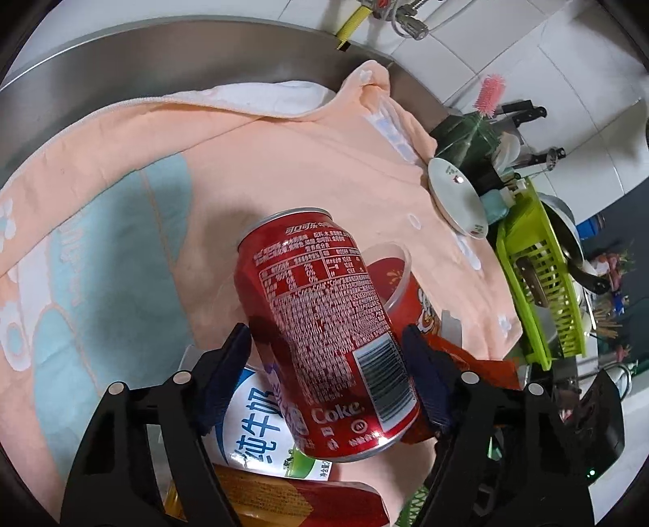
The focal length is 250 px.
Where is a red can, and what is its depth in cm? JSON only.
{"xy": [325, 316], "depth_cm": 10.1}
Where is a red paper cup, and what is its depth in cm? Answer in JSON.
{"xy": [406, 284], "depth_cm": 15.7}
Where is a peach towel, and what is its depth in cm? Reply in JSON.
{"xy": [284, 162], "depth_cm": 25.6}
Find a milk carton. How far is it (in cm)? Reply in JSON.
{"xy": [260, 422], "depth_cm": 11.6}
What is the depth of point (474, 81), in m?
0.337
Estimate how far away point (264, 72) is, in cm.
24.7
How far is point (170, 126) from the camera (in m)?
0.176
